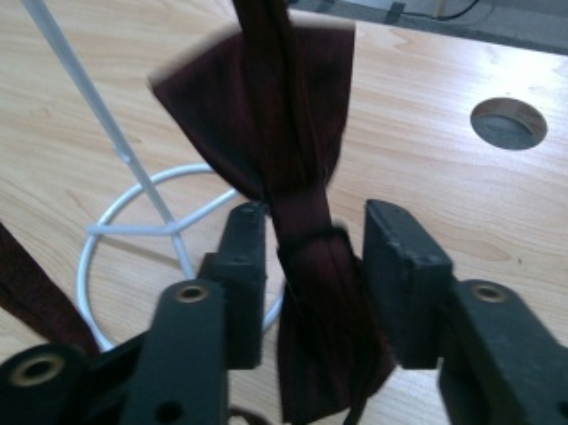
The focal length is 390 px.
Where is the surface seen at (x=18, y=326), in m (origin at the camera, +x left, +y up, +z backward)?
(0.157, -0.067, -0.226)

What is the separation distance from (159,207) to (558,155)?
0.25 m

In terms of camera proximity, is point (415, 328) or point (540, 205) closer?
point (415, 328)

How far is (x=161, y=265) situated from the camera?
23.5 cm

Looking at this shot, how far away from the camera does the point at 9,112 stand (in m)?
0.33

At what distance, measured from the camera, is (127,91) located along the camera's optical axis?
12.81 inches

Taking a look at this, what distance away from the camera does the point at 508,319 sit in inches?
2.53

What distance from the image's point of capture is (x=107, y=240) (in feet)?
0.81

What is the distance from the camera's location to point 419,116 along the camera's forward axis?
0.27 meters

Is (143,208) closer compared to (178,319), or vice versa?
(178,319)

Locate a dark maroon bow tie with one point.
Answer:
(292, 116)

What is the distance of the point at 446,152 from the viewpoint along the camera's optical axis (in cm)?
25.4

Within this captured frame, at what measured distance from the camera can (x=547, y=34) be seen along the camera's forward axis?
1.19m

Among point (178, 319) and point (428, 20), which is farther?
point (428, 20)

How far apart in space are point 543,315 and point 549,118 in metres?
0.14

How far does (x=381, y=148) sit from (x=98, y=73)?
25.7 cm

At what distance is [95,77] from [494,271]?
34.5cm

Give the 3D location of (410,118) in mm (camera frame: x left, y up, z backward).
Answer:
(-89, 67, -272)
